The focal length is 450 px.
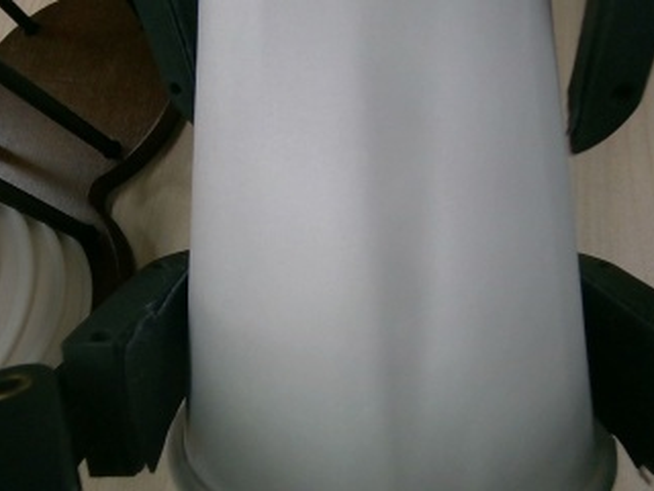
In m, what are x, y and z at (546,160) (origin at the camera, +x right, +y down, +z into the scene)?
(0.029, -0.011, 0.059)

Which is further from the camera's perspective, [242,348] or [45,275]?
[45,275]

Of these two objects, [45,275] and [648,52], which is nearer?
[648,52]

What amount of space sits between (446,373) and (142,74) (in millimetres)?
195

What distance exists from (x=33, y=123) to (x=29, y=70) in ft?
0.10

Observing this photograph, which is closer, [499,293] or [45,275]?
[499,293]

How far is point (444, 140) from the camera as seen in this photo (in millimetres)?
54

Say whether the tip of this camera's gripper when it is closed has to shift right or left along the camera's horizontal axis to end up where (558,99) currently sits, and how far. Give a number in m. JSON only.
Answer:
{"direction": "right", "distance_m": 0.027}

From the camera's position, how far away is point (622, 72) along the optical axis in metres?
0.07

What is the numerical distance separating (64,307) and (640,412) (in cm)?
16.2

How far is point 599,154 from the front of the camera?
15.7 cm

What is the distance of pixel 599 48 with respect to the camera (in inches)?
2.53

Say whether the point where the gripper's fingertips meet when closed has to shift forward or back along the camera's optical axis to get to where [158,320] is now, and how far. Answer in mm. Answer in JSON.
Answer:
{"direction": "back", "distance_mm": 45}

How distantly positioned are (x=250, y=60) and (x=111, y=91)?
6.61 inches

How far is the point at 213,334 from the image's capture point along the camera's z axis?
63 mm

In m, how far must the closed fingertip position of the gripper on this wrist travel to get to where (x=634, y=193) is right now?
0.11

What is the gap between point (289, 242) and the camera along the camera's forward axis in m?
0.06

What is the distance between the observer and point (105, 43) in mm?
206

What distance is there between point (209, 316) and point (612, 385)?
0.06 meters

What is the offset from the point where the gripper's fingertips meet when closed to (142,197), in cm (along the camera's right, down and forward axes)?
(-8.9, -2.8, 7.6)

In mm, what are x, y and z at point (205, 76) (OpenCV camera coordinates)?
(-18, -25, 65)

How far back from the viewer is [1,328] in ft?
0.43

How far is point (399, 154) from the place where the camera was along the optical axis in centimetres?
5.3

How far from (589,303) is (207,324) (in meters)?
0.06

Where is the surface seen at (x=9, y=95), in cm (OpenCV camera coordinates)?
(-14.7, -6.9, 20.4)
